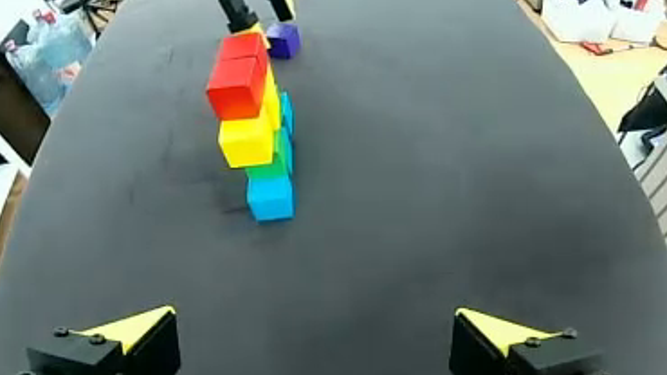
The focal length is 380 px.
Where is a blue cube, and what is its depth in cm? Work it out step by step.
Pixel: (269, 195)
Opposite edges: (247, 199), (292, 199)
Apparent size = 292 - 247 = 45 px
Real size ~ 3.5 cm
Distance from the camera = focal length * real size / apparent size = 380 * 3.5 / 45 = 29.6 cm
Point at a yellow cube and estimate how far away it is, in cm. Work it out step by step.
Pixel: (246, 139)
Opposite edges: (222, 148), (272, 135)
Apparent size = sqrt((272 - 222)**2 + (148 - 135)**2) = 52 px
Real size ~ 3.5 cm
Distance from the camera = focal length * real size / apparent size = 380 * 3.5 / 52 = 25.6 cm
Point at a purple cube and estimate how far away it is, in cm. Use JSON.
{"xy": [282, 33], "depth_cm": 42.0}
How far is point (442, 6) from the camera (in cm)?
47.2
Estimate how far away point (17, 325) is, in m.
0.27
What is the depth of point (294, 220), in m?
0.31
